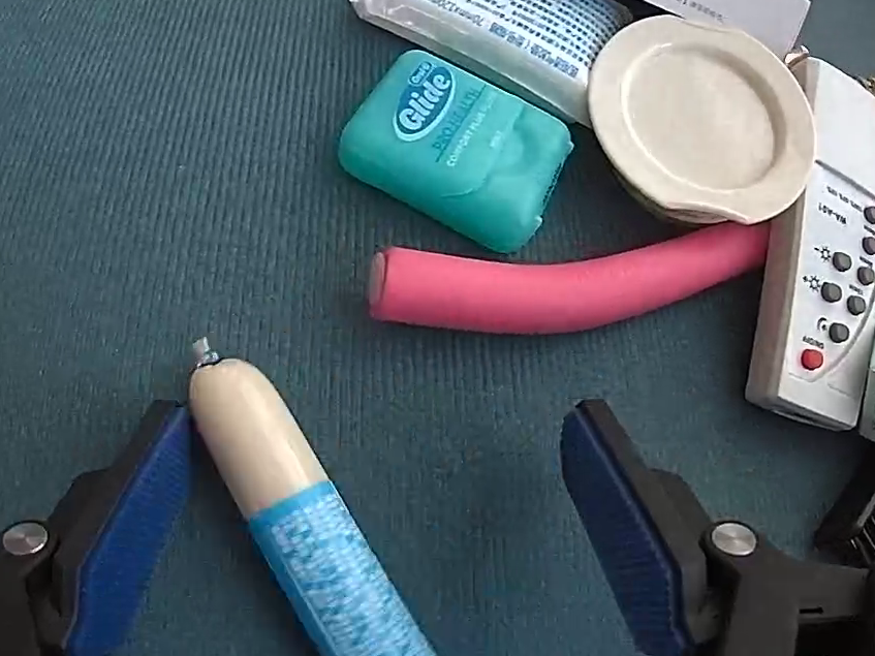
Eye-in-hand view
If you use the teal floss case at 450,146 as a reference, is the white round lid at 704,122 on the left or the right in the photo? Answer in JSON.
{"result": "right"}
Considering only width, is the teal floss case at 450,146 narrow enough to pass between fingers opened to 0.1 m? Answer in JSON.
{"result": true}
